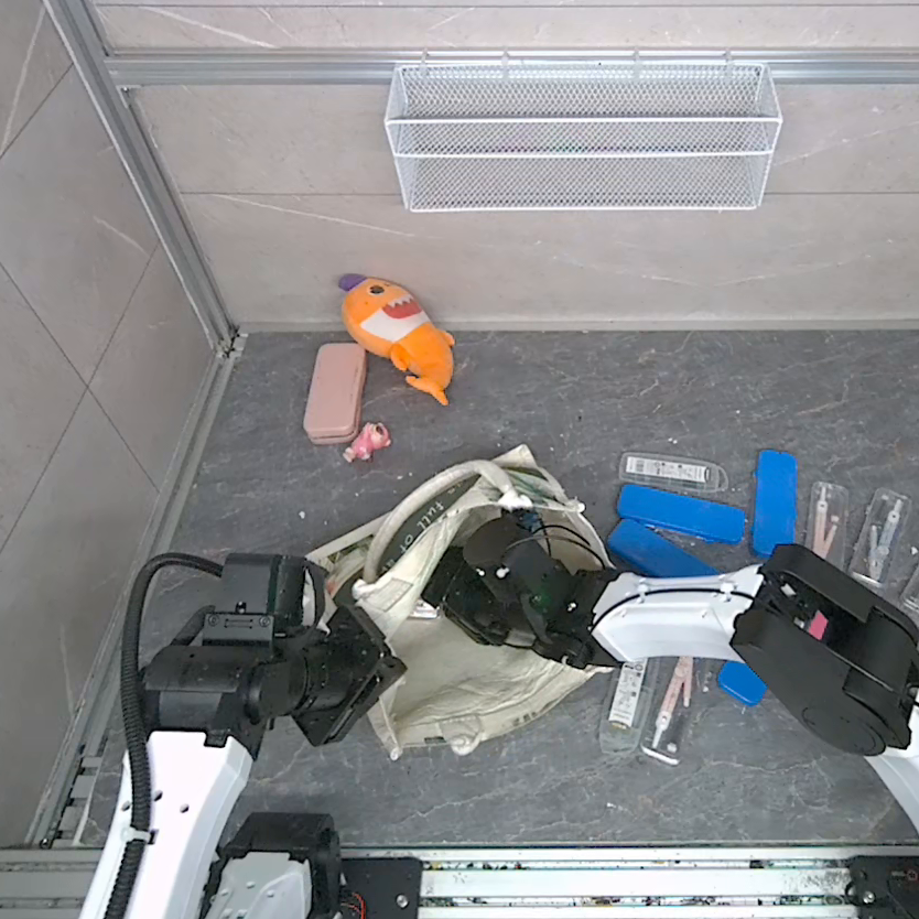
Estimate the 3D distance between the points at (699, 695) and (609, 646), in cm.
24.0
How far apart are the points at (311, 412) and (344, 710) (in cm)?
52.4
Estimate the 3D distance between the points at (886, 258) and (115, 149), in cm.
104.6
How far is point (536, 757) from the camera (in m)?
0.837
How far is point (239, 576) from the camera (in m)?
0.590
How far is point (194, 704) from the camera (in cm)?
50.5
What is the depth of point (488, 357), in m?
1.198
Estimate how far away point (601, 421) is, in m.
1.122
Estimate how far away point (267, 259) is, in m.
1.170
